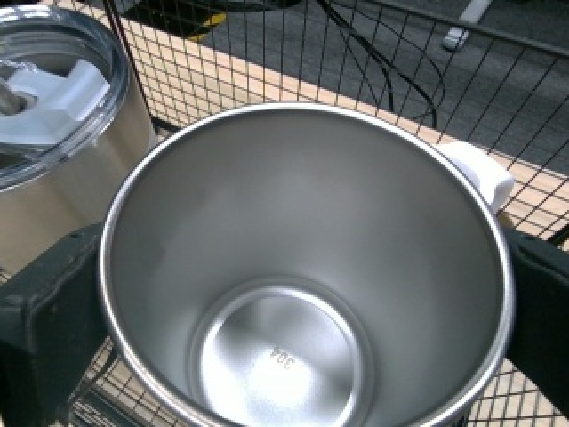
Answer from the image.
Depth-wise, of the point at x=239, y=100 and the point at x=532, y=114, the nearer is the point at x=239, y=100.
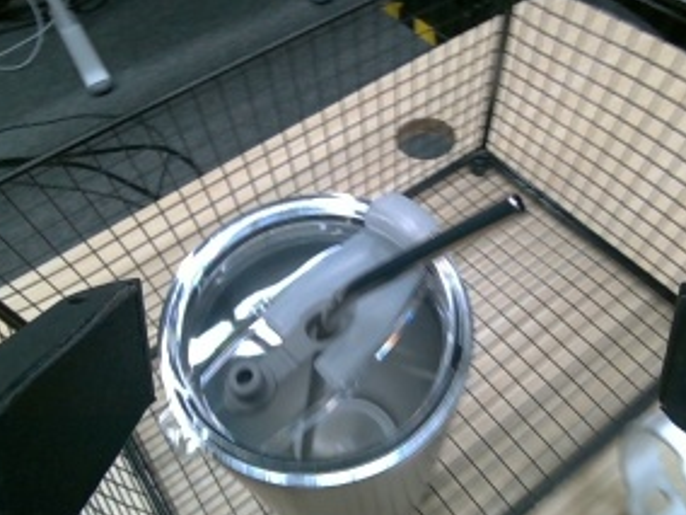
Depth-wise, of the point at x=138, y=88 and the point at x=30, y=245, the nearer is the point at x=30, y=245.
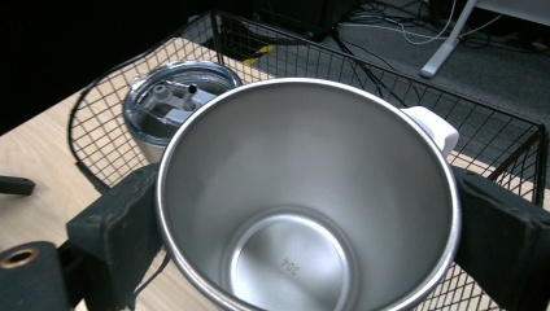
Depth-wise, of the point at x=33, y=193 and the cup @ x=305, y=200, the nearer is the cup @ x=305, y=200.
